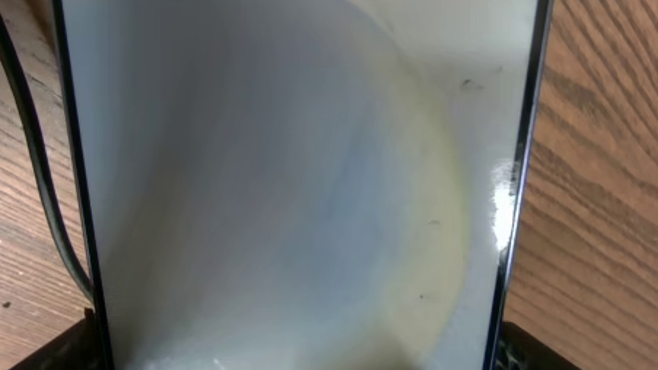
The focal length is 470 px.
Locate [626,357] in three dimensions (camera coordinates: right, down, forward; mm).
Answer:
(190, 110, 313)

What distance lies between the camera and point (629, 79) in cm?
17.8

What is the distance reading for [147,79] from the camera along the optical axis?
0.071 m

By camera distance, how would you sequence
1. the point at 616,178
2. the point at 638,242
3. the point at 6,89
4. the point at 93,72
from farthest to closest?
the point at 638,242 > the point at 616,178 > the point at 6,89 > the point at 93,72

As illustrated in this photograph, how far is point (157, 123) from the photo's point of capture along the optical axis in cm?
7.3

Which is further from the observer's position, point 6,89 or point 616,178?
point 616,178

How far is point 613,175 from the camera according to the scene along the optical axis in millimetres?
208

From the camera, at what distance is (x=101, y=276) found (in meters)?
0.081

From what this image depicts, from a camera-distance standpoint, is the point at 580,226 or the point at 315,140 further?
the point at 580,226

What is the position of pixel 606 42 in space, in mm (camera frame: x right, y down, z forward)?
(95, -49, 167)

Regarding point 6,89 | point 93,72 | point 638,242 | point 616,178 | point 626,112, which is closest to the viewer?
point 93,72

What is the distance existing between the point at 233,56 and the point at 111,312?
0.168ft

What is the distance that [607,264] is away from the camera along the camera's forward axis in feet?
0.812

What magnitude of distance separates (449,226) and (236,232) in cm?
3.6

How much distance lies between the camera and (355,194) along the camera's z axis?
0.258 feet

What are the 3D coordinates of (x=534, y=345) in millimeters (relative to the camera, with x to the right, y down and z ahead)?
(35, 27, 82)

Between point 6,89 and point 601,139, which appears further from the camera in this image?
point 601,139

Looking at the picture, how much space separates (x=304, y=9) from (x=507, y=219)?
0.048m

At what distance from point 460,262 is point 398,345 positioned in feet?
0.063

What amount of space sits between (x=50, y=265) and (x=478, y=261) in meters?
0.188

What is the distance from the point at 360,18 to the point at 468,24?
0.053 ft

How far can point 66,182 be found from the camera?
173mm

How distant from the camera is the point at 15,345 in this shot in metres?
0.231
